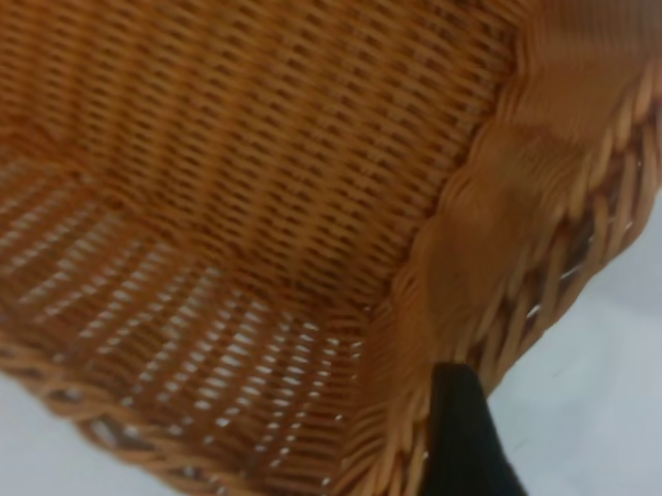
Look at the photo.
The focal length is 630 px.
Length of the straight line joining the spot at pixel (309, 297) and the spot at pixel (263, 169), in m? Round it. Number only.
0.05
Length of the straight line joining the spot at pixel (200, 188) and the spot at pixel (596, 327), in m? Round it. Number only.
0.16
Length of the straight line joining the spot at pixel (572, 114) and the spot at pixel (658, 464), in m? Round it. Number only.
0.16
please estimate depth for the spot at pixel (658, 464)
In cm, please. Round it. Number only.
24
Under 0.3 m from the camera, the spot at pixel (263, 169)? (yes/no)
Yes
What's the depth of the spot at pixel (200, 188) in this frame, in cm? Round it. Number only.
26
